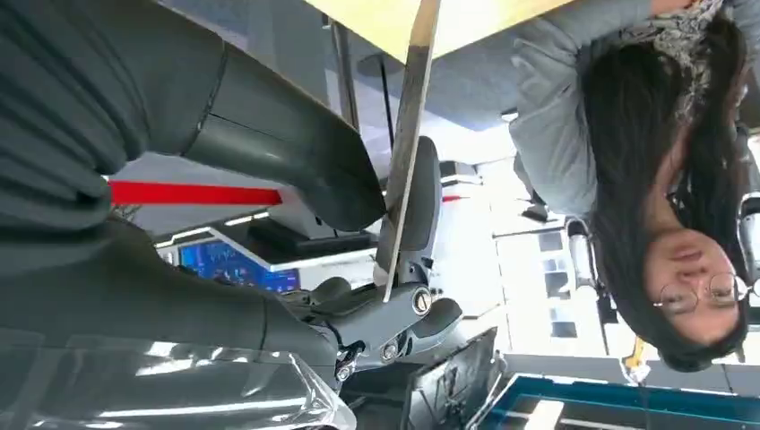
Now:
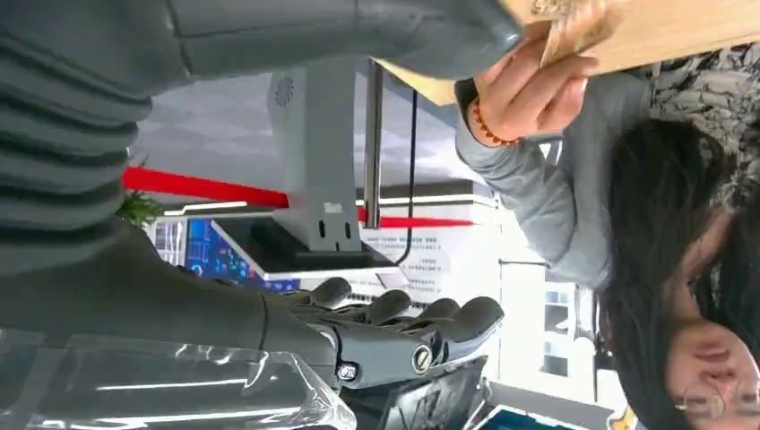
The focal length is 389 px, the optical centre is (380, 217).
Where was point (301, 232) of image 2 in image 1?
[298, 223]
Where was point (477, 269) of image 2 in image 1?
[472, 245]
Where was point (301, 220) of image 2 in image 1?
[296, 213]
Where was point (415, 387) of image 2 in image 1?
[432, 367]
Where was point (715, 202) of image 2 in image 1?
[680, 113]
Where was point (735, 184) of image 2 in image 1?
[693, 95]
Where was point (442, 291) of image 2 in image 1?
[441, 275]
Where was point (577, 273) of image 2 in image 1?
[566, 205]
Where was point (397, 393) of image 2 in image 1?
[415, 376]
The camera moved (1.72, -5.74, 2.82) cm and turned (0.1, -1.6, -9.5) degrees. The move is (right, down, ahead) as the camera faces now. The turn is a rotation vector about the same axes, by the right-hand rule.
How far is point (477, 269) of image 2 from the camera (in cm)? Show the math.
Same point in image 1: (472, 245)
Lens distortion: small
Corrected for the turn = (472, 245) rotated by (-0.1, 1.6, 9.5) degrees = (478, 262)
Parallax in y = 262 - 269 = -7 px, too small to triangulate
Depth by eye ≈ 456.8 cm
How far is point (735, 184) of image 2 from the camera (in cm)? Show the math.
Same point in image 1: (693, 95)
Lens distortion: small
Corrected for the turn = (693, 95) rotated by (-0.1, 1.6, 9.5) degrees = (727, 148)
Parallax in y = 148 - 184 = -36 px
Pixels from centre = 148 - 217 = -69 px
Depth = (focal length · move down - pixels from centre · move ahead) / parallax = (389 · (-5.74) - (-69) · 2.82) / (-36) = (-2232.86 - (-194.58)) / (-36) = -2038.28 / (-36) = 56.6 cm
